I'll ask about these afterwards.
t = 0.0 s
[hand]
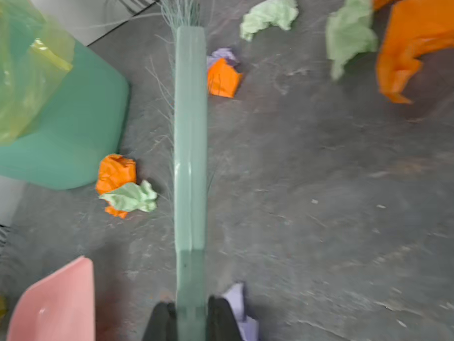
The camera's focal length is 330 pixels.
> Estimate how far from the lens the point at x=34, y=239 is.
Approx. 55.7cm.
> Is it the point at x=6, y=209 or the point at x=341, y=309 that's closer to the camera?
The point at x=341, y=309.
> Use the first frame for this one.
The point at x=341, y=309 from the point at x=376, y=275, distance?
Approx. 3.1cm.
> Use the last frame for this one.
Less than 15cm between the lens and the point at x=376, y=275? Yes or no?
No.
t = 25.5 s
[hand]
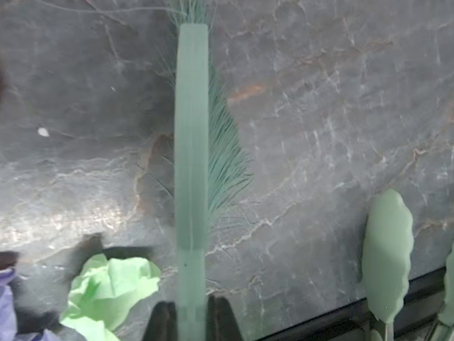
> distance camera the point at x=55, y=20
Approx. 14.4cm.
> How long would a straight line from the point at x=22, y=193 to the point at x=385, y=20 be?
Approx. 25.3cm.
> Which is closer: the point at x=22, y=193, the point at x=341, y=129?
The point at x=22, y=193.
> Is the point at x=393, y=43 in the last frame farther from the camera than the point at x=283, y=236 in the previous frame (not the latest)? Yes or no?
No.
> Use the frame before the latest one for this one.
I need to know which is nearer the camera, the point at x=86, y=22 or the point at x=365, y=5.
The point at x=365, y=5.
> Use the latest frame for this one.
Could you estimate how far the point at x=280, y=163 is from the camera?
Approx. 22.7cm.
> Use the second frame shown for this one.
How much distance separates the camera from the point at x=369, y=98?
Approx. 24.9cm.
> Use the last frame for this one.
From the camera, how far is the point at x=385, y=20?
Approx. 23.7cm.
